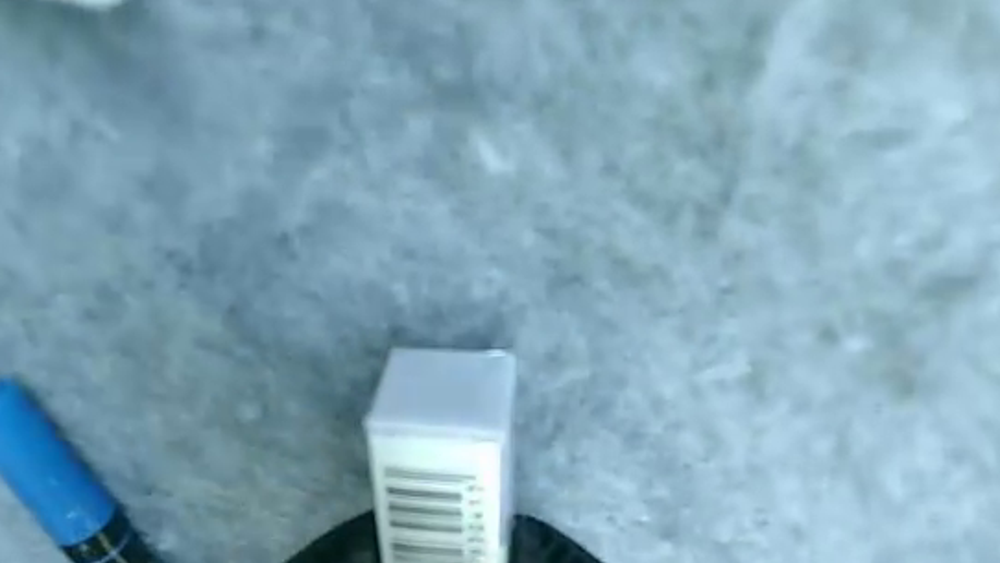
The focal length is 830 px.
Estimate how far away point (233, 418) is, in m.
0.120
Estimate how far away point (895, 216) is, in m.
0.093
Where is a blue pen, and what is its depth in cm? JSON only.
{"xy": [41, 475], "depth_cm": 11.9}
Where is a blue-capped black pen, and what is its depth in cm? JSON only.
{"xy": [71, 510], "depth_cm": 12.2}
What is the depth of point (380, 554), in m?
0.111
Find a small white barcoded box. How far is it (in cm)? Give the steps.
Position in the image: (440, 493)
Edges: (379, 545), (510, 545)
Apparent size = 510 − 379 = 131 px
Actual size ≈ 1.7 cm
Distance = focal length × actual size ÷ apparent size = 830 × 1.7 ÷ 131 = 10.8 cm
